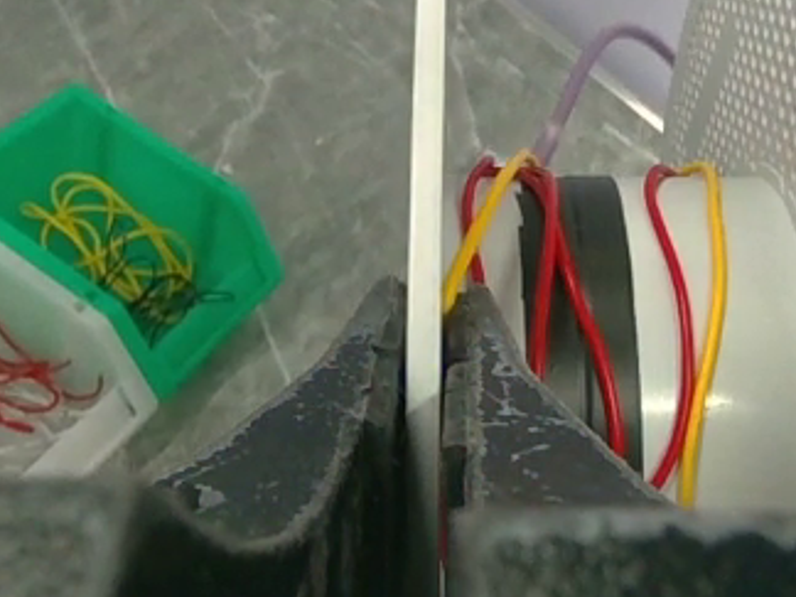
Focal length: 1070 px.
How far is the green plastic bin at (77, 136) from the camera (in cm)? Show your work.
Actual span ≈ 18.5 cm
Edges: (13, 124), (235, 326)
Apparent span = √((235 − 13)² + (326 − 124)²) = 300 px
Depth = focal length × actual span / apparent span = 1070 × 18.5 / 300 = 66.0 cm
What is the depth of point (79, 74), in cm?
79.7
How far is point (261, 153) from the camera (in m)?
0.798
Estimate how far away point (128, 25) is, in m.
0.845
